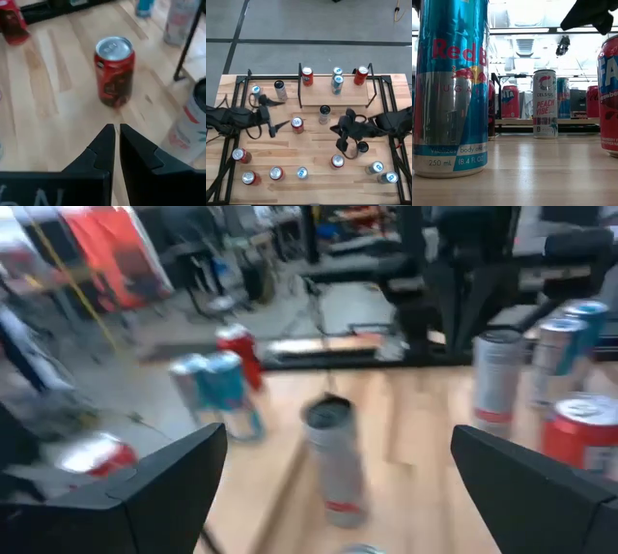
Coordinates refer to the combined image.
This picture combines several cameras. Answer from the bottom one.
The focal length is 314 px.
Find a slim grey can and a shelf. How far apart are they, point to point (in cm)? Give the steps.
Slim grey can: pixel (331, 460), depth ~ 32.5 cm
Shelf: pixel (319, 349), depth ~ 81.5 cm
Gap in the image plane ~ 16.6 cm
Depth gap = 81.5 - 32.5 = 49.0 cm
Straight-line distance = sqrt(gap in the image plane**2 + depth gap**2) = sqrt(16.6**2 + 49.0**2) = 51.7 cm
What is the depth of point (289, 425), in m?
0.508
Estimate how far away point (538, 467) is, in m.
0.072
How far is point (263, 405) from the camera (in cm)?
57.5
